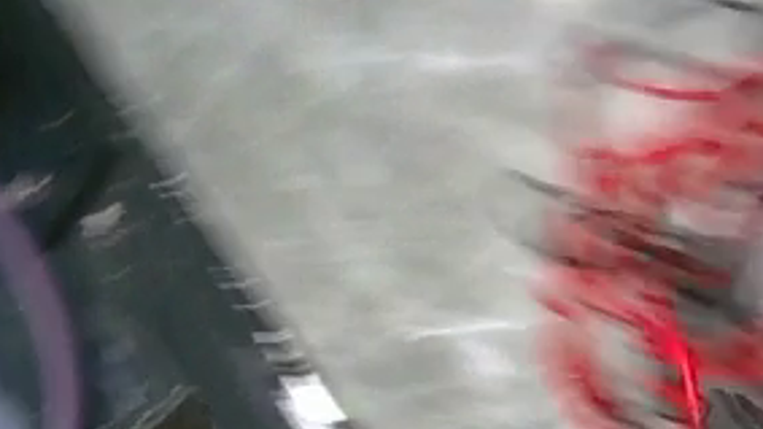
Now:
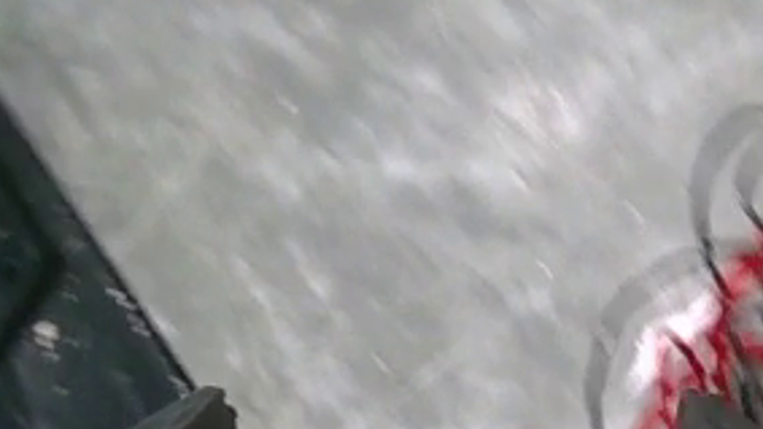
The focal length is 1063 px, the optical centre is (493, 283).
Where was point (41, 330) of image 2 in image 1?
[97, 218]
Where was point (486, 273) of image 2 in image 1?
[525, 165]
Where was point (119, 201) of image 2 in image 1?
[171, 93]
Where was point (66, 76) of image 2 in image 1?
out of view
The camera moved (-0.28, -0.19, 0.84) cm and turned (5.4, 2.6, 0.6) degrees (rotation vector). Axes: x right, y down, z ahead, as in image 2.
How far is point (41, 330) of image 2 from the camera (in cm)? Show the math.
Same point in image 1: (97, 218)
Lens distortion: small
With the camera's turn undone = (97, 218) rotated by (-5.4, -2.6, -0.6) degrees = (41, 323)
Parallax in y = 323 - 330 = -7 px, too small to triangulate
Estimated depth: about 34.1 cm
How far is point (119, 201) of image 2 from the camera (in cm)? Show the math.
Same point in image 1: (171, 93)
Lens distortion: small
With the camera's turn undone = (171, 93) rotated by (-5.4, -2.6, -0.6) degrees = (120, 197)
Parallax in y = 197 - 201 = -4 px, too small to triangulate
Estimated depth: about 32.8 cm
